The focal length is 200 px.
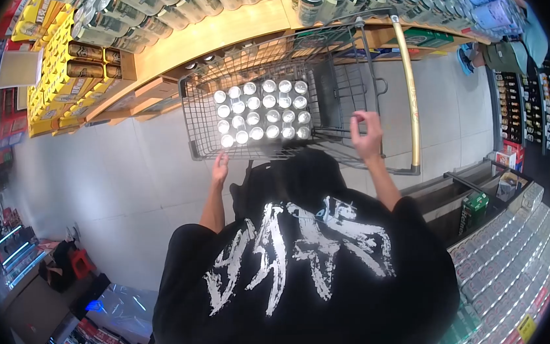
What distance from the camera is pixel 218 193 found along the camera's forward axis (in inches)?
23.44

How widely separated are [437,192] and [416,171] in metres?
1.17

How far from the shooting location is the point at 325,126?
2.539ft

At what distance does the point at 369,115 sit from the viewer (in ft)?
1.38

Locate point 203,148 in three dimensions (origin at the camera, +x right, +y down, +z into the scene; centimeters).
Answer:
(-32.8, -10.7, 88.5)

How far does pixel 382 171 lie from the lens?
45.6 cm

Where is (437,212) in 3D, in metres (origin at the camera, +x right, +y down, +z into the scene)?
(1.103, 0.271, 1.013)

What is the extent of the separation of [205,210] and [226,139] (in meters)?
0.40

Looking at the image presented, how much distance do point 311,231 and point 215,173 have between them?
0.46m

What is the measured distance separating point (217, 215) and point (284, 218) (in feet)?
0.80

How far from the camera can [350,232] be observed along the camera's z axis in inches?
12.42

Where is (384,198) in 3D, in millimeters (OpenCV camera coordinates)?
(261, 62, 426)

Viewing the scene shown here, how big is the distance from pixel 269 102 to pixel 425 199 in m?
1.36

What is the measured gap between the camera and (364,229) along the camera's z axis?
30.1 centimetres

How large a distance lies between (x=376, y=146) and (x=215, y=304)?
477 mm

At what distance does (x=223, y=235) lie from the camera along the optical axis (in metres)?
0.36

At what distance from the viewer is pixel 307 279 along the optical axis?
0.22 meters

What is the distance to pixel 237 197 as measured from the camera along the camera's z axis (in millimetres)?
593
